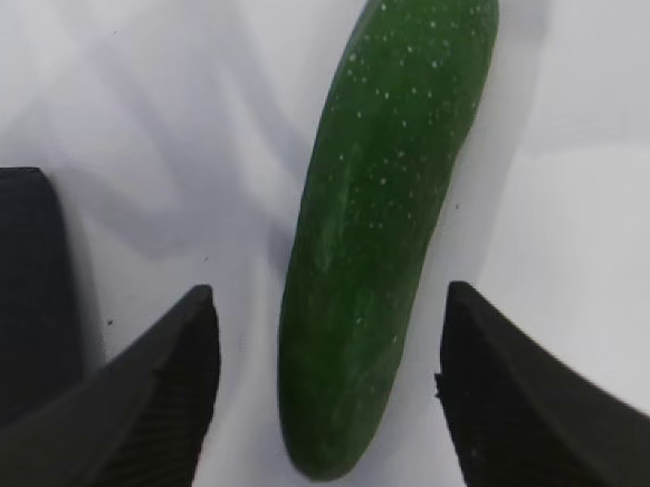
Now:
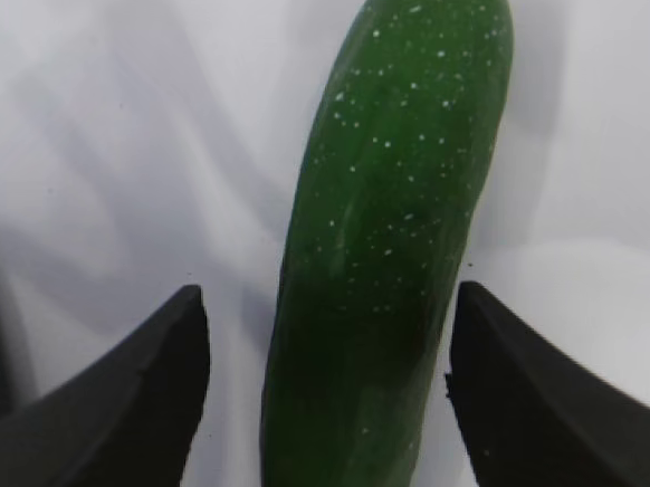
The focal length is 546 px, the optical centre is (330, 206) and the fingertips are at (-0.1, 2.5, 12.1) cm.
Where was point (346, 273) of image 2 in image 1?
[349, 196]
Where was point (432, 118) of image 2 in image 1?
[423, 76]
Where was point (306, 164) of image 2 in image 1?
[322, 111]
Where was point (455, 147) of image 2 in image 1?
[440, 100]
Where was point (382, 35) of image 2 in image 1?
[388, 8]
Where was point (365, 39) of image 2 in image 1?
[375, 12]
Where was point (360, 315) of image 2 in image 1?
[358, 230]
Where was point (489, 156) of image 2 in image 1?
[473, 110]
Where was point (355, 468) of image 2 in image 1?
[351, 350]
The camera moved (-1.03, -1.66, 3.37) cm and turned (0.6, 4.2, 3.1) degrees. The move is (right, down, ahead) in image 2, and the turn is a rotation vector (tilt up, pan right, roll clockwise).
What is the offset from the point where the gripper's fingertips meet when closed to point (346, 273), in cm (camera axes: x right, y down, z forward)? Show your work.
In image 1: (349, 196)
Lens distortion: small
With the camera's turn undone = (349, 196) rotated by (-0.6, -4.2, -3.1) degrees = (309, 202)
Shift in y = 202 − 273 = -71 px
Pixels from centre = 202 − 206 = -4 px
Depth = (focal length × move down − pixels from centre × move ahead) ÷ shift = (546 × (-1.66) − (-4) × 3.37) ÷ (-71) = (-906.36 − (-13.48)) ÷ (-71) = -892.88 ÷ (-71) = 12.6 cm
Right of the camera = (x − centre x) × depth ÷ focal length = (346 − 330) × 12.6 ÷ 546 = 0.4 cm
Down from the camera = (y − centre y) × depth ÷ focal length = (273 − 206) × 12.6 ÷ 546 = 1.5 cm
From the fingertips = (right, down, depth) − fingertips = (0.4, 1.5, 12.6) − (-0.1, 2.5, 12.1) = (0.5, -1.0, 0.5) cm
Between the fingers? maybe
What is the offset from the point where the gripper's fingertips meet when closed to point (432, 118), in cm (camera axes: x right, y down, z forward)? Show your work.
In image 1: (423, 76)
Lens distortion: small
With the camera's turn undone = (423, 76) rotated by (-0.6, -4.2, -3.1) degrees = (375, 79)
Shift in x = 375 − 432 = -57 px
Pixels from centre = 375 − 330 = 45 px
Depth = (focal length × move right − pixels from centre × move ahead) ÷ shift = (546 × (-1.03) − 45 × 3.37) ÷ (-57) = (-562.38 − 151.65) ÷ (-57) = -714.03 ÷ (-57) = 12.5 cm
Right of the camera = (x − centre x) × depth ÷ focal length = (432 − 330) × 12.5 ÷ 546 = 2.3 cm
Down from the camera = (y − centre y) × depth ÷ focal length = (118 − 206) × 12.5 ÷ 546 = -2.0 cm
From the fingertips = (right, down, depth) − fingertips = (2.3, -2.0, 12.5) − (-0.1, 2.5, 12.1) = (2.4, -4.5, 0.4) cm
Between the fingers? no
